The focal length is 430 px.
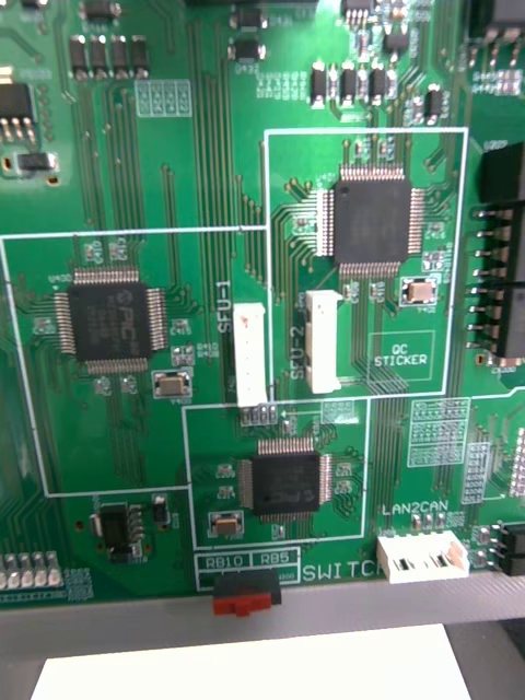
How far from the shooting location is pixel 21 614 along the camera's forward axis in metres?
0.067

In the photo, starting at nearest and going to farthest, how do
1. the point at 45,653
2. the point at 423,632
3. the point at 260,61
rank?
1. the point at 260,61
2. the point at 45,653
3. the point at 423,632

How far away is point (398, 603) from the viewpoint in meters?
0.071

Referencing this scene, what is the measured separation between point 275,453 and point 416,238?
3.5cm

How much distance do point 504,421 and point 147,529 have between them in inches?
2.19

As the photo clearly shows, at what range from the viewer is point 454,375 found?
6.1cm

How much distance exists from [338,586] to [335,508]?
0.050ft

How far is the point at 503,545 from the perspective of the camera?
0.226 feet

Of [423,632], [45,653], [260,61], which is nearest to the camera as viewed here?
[260,61]

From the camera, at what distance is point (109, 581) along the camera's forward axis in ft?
0.216

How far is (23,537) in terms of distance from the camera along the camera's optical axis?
6.3 centimetres

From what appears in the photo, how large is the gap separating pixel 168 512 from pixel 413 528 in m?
0.038

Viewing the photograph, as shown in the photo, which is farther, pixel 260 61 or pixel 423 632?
pixel 423 632

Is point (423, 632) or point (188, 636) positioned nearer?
point (188, 636)

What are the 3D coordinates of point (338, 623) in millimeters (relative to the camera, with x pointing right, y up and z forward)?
(14, -46, 72)

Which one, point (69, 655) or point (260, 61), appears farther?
point (69, 655)

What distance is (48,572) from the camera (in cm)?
6.5

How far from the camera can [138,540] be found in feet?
0.210

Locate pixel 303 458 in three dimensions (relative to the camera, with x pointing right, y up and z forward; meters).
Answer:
(0.007, -0.015, 0.061)

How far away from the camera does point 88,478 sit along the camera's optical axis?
6.1cm

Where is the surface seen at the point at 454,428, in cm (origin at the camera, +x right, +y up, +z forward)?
(2.9, -1.1, 6.3)

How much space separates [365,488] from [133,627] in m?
0.044
